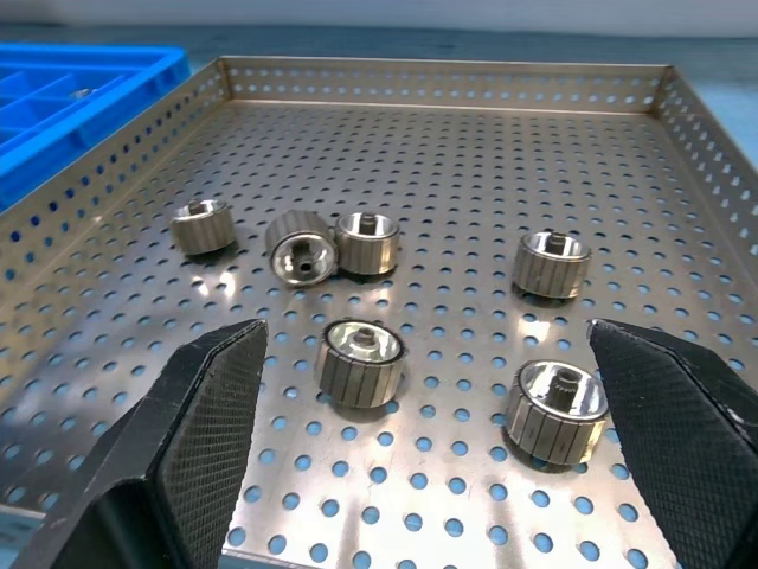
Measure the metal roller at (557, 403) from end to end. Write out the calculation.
Physical span ≈ 3.7 cm
Endpoints: (538, 458), (572, 365)
Span in pixels = sqrt((572 - 538)^2 + (458 - 365)^2) = 99 px
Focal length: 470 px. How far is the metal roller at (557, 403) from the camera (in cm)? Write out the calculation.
Depth = focal length * physical span / span in pixels = 470 * 3.7 / 99 = 17.6 cm
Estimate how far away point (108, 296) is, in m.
0.256
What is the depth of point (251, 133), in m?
0.404
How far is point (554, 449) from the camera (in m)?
0.169
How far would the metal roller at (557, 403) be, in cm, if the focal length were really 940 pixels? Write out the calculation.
Depth = focal length * physical span / span in pixels = 940 * 3.7 / 99 = 35.1 cm
